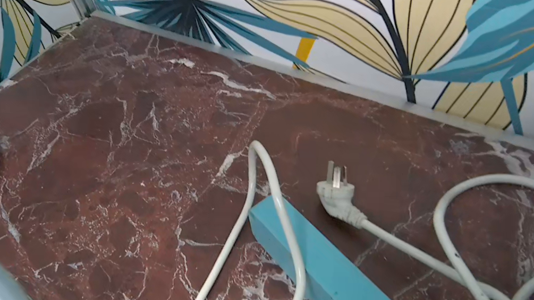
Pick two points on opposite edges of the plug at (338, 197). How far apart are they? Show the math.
Actual span ≈ 5.5 cm
Edges: (327, 170), (350, 224)
Span in the image = sqrt((350 - 327)^2 + (224 - 170)^2) = 59 px
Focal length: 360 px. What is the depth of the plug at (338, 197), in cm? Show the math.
Depth = focal length * actual span / span in the image = 360 * 5.5 / 59 = 33.6 cm
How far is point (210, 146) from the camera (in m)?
0.44
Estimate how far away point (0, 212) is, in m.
0.45
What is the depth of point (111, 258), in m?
0.38
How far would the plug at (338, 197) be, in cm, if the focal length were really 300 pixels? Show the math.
Depth = focal length * actual span / span in the image = 300 * 5.5 / 59 = 28.0 cm
